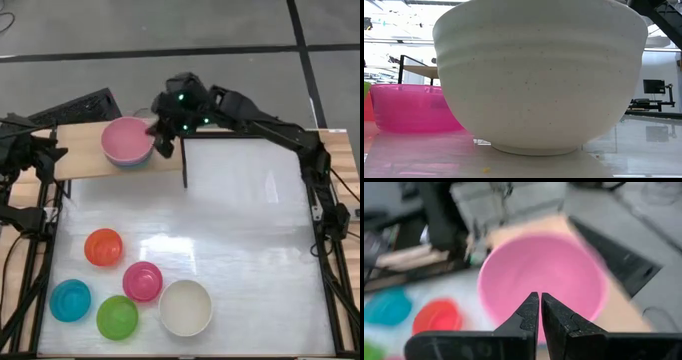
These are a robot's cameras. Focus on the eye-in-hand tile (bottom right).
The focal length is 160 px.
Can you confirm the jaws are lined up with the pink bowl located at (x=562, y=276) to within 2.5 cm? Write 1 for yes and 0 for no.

0

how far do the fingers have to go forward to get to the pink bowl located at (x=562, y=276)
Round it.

Roughly 13 cm.

